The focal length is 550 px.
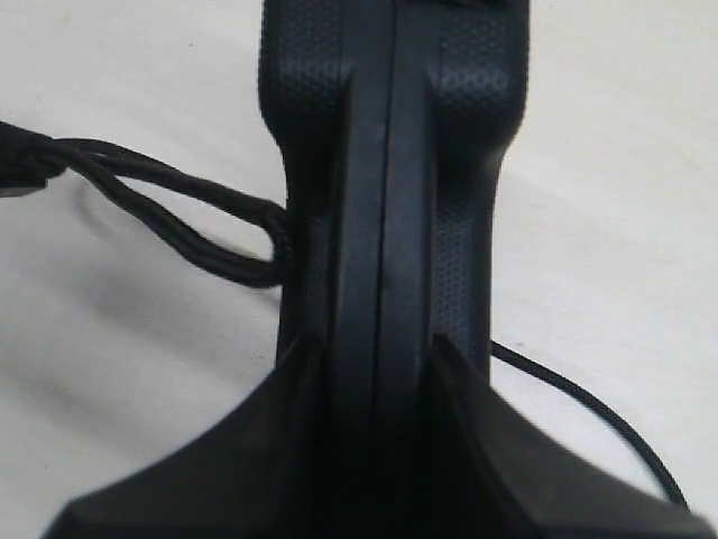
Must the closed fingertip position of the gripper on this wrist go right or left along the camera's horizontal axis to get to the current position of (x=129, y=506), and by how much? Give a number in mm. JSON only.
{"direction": "left", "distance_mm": 24}

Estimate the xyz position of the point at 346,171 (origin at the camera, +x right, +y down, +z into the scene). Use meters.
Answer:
(-0.002, -0.016, 0.117)

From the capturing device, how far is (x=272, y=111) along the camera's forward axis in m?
0.126

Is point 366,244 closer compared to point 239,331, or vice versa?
point 366,244

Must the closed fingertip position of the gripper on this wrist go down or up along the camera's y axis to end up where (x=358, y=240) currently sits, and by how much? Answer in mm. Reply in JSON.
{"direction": "up", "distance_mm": 35}

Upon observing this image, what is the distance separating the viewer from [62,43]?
1.101ft

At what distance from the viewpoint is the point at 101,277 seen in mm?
317

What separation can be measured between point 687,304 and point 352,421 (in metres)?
0.287

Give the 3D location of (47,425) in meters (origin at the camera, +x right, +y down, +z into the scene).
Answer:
(-0.169, 0.097, 0.305)

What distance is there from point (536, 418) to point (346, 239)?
241 millimetres

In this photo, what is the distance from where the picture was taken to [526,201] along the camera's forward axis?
0.328 meters

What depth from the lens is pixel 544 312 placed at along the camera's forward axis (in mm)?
319

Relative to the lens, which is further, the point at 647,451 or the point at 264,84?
the point at 647,451

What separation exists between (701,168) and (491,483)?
33.8 centimetres

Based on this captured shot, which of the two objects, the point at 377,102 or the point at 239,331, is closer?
the point at 377,102

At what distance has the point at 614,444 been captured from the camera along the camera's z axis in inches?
12.16

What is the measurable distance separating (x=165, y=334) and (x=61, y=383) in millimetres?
61

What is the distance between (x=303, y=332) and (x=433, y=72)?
6.8 cm

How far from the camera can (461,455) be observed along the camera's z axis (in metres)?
0.081

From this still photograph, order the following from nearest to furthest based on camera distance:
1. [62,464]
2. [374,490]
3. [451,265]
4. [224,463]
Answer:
[224,463] < [374,490] < [451,265] < [62,464]

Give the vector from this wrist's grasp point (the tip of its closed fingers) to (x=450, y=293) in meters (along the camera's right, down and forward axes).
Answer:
(0.022, -0.022, 0.019)

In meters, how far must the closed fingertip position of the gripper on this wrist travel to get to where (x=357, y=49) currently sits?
0.077

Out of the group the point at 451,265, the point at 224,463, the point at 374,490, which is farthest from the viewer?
the point at 451,265

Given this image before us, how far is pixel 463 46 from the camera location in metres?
0.122

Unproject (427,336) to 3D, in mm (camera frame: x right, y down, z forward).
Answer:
(14, 18, 111)

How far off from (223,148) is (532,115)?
0.187m

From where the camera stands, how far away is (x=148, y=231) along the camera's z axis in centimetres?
32.2
